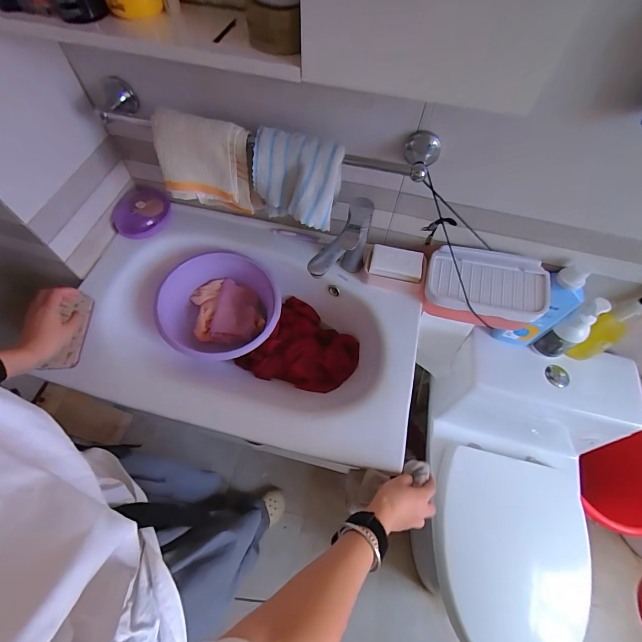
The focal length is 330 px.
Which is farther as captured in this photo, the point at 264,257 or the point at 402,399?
the point at 264,257

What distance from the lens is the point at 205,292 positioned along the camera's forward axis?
2.545 ft

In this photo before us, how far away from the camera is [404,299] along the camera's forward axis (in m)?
0.693

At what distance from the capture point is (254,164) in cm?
54.1

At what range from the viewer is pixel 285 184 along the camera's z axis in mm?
543

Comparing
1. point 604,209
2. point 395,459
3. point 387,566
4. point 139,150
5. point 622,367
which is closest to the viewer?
point 395,459

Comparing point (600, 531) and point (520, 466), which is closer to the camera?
point (520, 466)

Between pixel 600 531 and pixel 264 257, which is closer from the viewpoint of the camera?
pixel 264 257

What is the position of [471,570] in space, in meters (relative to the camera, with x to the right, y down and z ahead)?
(0.384, 0.636, 0.843)

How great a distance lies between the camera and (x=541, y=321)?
0.765 m

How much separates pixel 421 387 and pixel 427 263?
0.718 metres

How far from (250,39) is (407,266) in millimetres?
451

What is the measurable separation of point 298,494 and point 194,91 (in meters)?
1.220

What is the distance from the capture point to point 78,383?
59.0cm

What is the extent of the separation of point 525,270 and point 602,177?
0.186 m

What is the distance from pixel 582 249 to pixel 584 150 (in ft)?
0.731

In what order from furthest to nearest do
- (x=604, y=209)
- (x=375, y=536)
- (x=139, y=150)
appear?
(x=139, y=150) → (x=604, y=209) → (x=375, y=536)

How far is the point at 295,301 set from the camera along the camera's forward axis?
0.806 m

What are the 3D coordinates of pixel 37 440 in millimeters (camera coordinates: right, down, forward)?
(-254, 107, 297)

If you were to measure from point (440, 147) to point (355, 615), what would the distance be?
1335 mm

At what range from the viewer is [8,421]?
0.913 ft

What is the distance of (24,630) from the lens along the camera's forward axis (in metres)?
0.146

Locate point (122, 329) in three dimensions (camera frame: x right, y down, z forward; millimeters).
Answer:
(-416, 17, 694)
